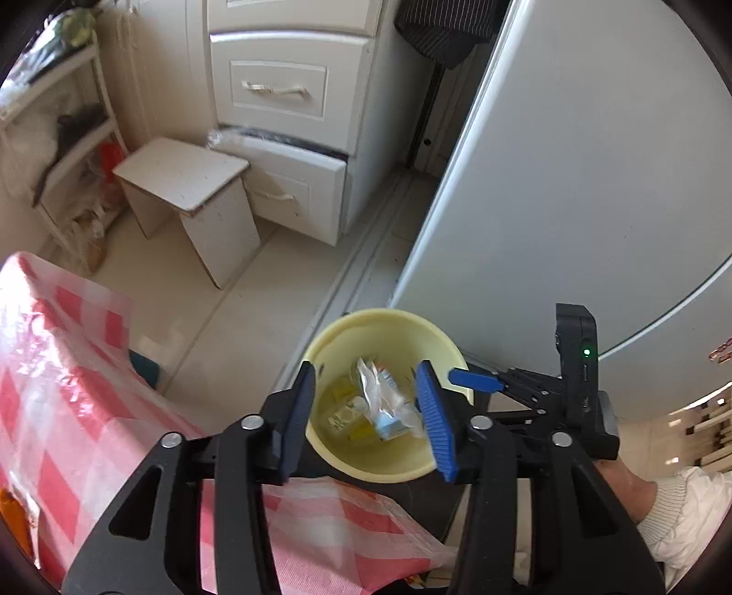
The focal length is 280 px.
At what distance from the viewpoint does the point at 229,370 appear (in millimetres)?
527

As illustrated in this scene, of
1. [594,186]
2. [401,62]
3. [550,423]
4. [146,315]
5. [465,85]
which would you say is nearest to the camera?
[550,423]

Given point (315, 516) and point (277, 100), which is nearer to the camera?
point (315, 516)

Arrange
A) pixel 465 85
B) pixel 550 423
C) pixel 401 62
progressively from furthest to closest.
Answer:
pixel 465 85
pixel 401 62
pixel 550 423

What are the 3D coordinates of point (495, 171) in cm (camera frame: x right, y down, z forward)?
(12.8, -12.2, 23.3)

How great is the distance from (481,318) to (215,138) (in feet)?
2.054

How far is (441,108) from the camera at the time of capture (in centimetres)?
75.0

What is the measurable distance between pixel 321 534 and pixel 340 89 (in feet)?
1.707

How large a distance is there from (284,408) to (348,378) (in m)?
0.404

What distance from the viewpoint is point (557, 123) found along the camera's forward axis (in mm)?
165

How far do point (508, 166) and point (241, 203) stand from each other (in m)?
0.535

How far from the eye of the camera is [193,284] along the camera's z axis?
1.997ft

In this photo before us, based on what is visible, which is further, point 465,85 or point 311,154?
point 465,85

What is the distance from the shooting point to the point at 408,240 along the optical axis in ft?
2.578

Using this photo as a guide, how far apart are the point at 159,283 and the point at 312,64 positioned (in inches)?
24.24

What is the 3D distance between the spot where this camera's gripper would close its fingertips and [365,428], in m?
0.367

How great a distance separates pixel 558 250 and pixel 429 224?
0.532 ft

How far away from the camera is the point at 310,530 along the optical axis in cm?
13.5

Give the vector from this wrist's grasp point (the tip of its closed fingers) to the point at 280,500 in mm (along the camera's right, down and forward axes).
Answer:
(-70, 135, 53)

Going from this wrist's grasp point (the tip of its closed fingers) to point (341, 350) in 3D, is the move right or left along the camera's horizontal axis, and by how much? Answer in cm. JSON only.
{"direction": "left", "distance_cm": 3.1}

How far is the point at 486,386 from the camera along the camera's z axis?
9.77 inches

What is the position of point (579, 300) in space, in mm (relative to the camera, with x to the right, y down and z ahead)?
(298, 4, 305)

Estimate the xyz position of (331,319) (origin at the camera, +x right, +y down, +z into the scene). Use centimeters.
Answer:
(-7.1, 4.9, 62.5)

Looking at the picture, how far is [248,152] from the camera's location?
47.6 centimetres

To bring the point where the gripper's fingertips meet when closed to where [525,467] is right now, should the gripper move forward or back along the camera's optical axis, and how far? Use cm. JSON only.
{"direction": "back", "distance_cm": 6.7}

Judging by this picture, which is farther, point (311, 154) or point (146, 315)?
point (146, 315)

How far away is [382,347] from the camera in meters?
0.411
